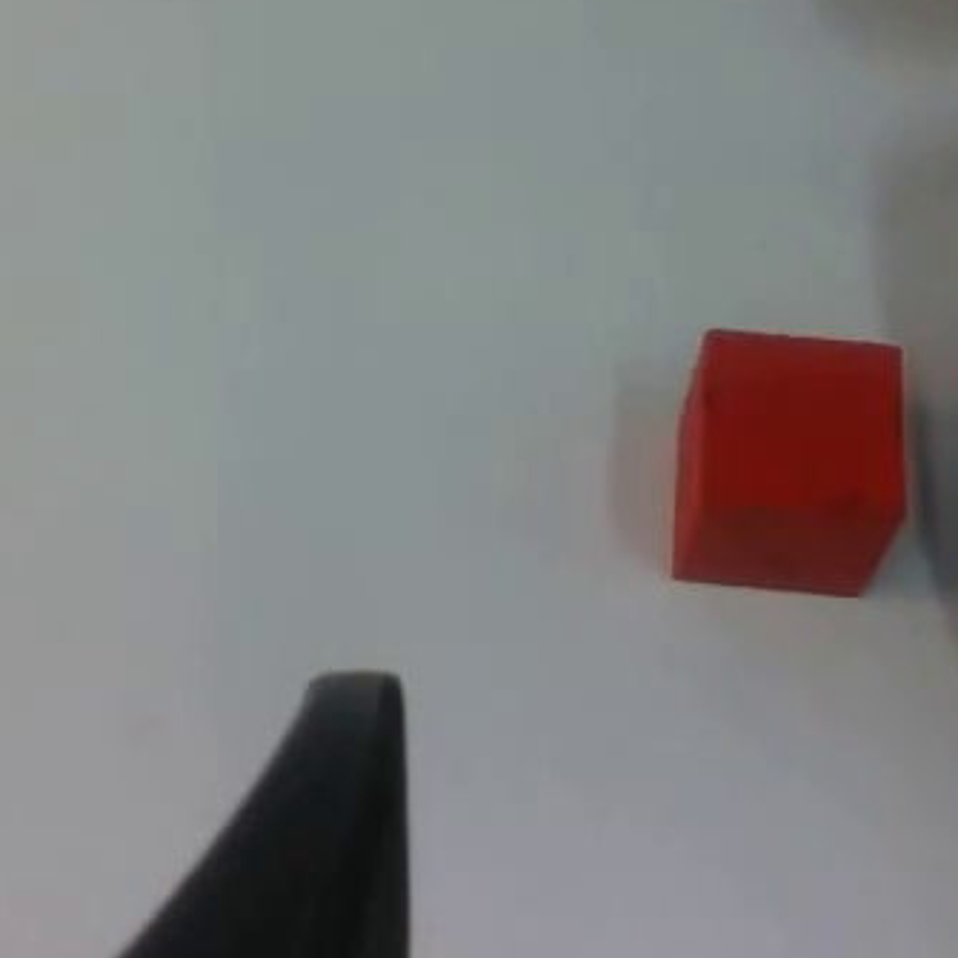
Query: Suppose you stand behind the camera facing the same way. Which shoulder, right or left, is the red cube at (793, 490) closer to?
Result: Right
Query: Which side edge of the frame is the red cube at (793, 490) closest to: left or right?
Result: Right
